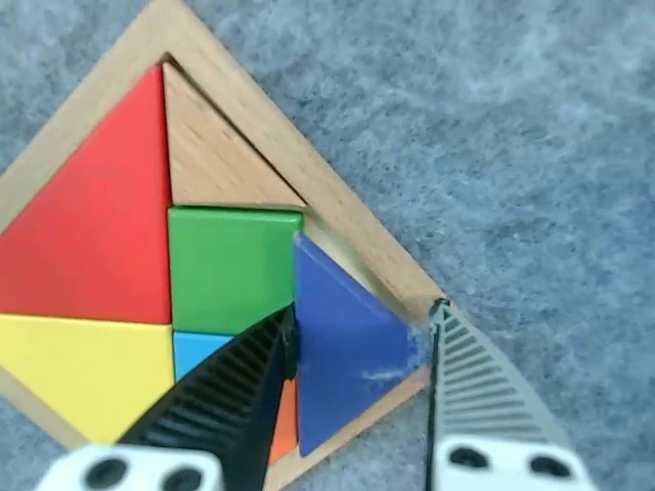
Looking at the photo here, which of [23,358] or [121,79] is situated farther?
[23,358]

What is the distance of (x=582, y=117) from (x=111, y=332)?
0.447 ft

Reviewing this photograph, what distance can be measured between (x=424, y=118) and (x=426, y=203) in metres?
0.022

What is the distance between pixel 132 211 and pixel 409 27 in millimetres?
83

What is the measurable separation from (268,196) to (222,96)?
2.7 centimetres

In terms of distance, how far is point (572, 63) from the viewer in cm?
11.1

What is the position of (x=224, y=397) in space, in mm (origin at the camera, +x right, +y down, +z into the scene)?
(-21, 30, 92)

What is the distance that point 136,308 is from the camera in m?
0.128

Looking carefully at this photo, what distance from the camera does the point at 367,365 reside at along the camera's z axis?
0.405ft

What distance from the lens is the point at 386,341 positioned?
0.121m

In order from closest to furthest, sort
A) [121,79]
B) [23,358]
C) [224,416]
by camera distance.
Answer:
1. [224,416]
2. [121,79]
3. [23,358]

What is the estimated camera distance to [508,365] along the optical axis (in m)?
0.097

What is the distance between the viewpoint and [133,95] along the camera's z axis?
0.371ft

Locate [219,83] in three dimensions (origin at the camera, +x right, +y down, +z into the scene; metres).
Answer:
(-0.026, -0.039, 0.112)

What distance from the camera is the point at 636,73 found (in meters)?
0.110

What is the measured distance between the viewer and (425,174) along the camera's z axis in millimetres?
122

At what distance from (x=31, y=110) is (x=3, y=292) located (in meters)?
0.050

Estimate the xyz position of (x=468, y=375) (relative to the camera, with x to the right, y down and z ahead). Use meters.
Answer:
(0.029, 0.027, 0.095)

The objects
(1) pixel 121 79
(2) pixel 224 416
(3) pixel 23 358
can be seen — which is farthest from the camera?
(3) pixel 23 358

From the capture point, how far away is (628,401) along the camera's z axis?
0.136 m

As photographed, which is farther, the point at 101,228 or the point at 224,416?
the point at 101,228

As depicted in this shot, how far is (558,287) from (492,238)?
2.3cm

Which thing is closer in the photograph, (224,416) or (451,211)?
(224,416)
